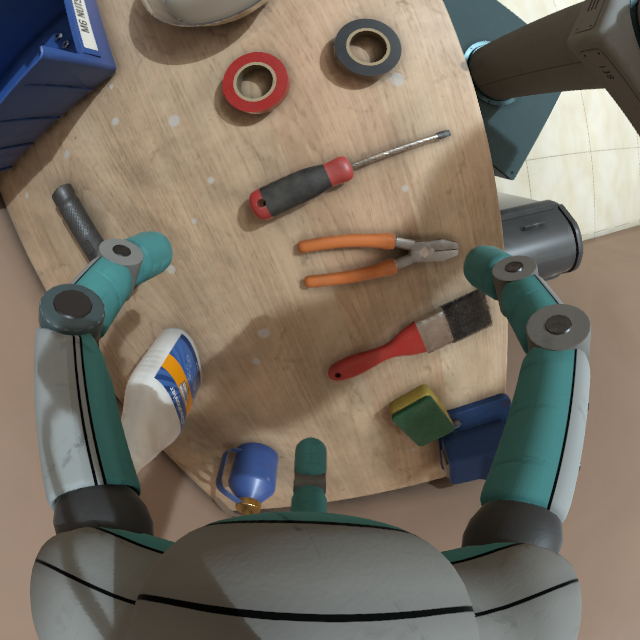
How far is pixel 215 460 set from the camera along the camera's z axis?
1.775ft

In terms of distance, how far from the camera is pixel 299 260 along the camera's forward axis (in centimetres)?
34.9

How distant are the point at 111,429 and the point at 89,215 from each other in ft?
1.247

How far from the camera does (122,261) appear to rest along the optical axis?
106 mm

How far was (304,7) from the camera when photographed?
20.9 cm

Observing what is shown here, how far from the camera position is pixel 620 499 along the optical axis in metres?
0.362

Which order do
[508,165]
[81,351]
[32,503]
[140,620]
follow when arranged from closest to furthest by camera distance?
[140,620], [81,351], [32,503], [508,165]

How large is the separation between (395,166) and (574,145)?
4.460 feet

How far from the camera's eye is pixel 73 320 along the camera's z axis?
72 mm

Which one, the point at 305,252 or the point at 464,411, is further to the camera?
the point at 464,411

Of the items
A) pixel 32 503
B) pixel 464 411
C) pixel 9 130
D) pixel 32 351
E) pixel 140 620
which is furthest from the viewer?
pixel 464 411

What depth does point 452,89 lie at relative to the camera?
0.817ft

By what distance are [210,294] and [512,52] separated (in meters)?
0.765

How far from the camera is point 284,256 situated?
34.6 cm

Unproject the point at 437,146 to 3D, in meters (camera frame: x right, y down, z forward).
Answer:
(0.120, -0.177, 0.282)

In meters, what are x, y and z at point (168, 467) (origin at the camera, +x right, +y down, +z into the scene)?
(-0.294, 0.287, 0.536)

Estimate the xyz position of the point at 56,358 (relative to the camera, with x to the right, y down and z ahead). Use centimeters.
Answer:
(-6.6, 1.0, 6.2)

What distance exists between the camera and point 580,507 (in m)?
0.402

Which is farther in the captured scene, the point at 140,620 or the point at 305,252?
the point at 305,252

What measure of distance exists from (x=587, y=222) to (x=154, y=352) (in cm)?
173.2

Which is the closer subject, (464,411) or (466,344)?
(466,344)

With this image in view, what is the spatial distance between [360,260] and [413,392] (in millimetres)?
208

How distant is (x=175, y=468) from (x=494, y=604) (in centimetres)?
66.2
